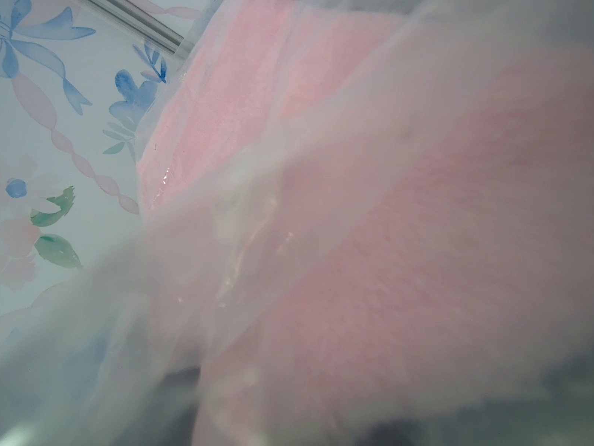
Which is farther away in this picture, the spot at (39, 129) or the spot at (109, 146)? The spot at (109, 146).
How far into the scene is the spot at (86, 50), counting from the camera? 43.4 cm.
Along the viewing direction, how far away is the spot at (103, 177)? 46.6 cm.
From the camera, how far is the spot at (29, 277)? 39.3 cm.
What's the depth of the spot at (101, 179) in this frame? 46.3 cm.
